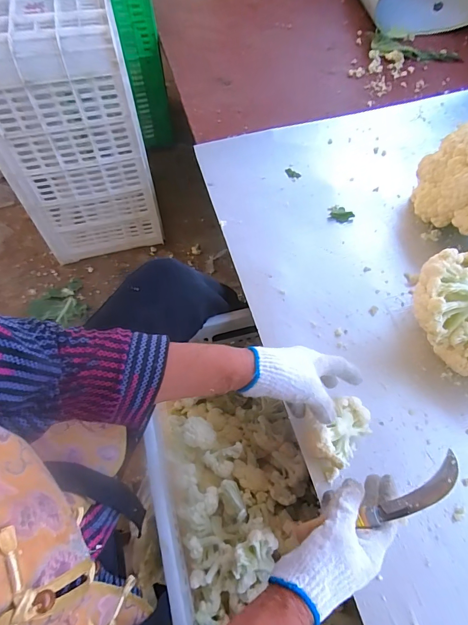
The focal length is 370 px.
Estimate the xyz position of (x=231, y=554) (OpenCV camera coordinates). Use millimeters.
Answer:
(-3, 332, 486)

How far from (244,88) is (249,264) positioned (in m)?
0.532

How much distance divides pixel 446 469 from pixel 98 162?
83.3 centimetres

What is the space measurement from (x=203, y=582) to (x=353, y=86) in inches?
40.79

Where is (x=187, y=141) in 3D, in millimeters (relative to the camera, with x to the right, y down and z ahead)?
(-159, -588, 1313)

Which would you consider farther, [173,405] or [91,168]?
[91,168]

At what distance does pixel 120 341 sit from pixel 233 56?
91.2cm

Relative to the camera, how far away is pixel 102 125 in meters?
0.759

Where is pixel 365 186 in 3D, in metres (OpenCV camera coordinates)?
(0.251, -0.237, 0.704)

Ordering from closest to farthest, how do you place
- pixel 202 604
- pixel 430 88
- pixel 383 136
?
pixel 202 604, pixel 383 136, pixel 430 88

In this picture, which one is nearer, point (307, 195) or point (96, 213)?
point (307, 195)

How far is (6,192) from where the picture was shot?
115.6cm

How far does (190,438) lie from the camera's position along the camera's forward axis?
568 mm

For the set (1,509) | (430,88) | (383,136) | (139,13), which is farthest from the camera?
(139,13)

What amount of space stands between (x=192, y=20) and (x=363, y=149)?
0.682 meters

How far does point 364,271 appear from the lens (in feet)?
1.987

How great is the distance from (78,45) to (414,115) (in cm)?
67.4

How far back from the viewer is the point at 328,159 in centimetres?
74.7

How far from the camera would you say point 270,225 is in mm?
666

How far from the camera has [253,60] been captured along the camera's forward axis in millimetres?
948

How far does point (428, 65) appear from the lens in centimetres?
91.9

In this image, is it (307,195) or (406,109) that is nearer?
(307,195)

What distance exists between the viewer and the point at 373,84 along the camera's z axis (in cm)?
88.0
